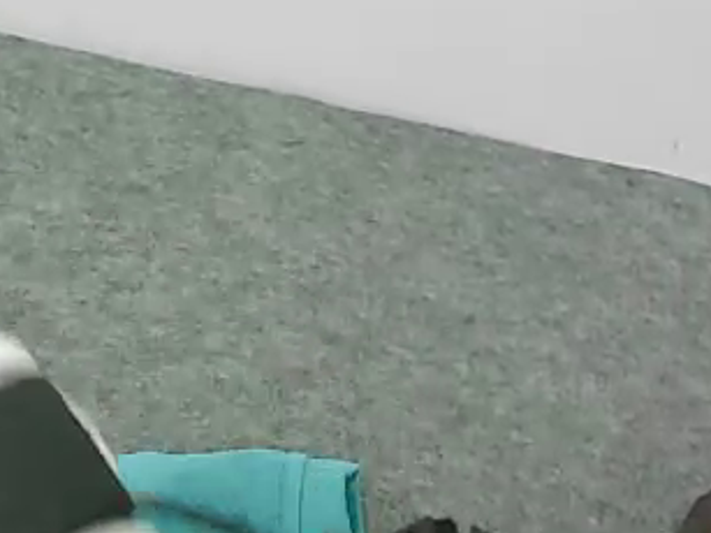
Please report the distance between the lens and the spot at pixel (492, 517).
The range from the camera to the spot at pixel (492, 517) is 44.2cm.
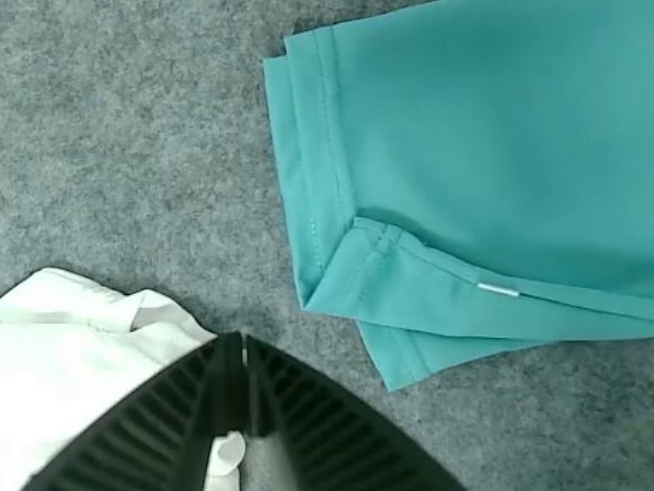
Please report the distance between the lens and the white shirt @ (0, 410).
The range from the camera to the white shirt @ (0, 410) is 24.4cm.
